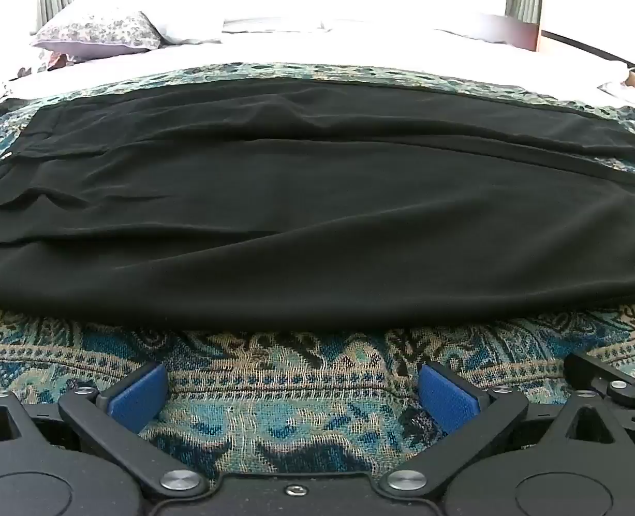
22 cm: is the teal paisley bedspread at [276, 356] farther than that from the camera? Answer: no
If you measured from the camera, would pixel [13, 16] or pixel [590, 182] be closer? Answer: That's pixel [590, 182].
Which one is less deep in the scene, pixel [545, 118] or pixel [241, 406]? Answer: Pixel [241, 406] is nearer.
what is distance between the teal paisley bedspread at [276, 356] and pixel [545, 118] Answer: Around 54.4 cm, point to point.
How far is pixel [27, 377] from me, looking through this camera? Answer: That's 12.4 cm.
